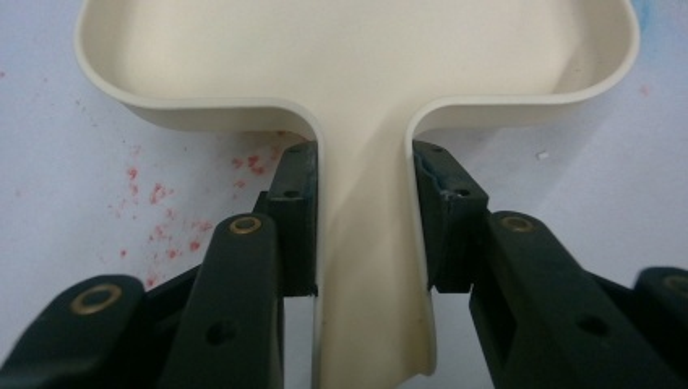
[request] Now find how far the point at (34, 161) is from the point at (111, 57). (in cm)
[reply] I get 7.6 cm.
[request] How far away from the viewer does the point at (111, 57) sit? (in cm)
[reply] Maybe 11.0 cm.
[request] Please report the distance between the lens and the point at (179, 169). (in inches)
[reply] 5.8 in from the camera.
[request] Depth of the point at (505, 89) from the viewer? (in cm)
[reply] It's roughly 11.7 cm from the lens.
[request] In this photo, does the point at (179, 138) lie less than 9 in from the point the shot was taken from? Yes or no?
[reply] yes
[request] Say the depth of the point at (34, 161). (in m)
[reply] About 0.148 m.
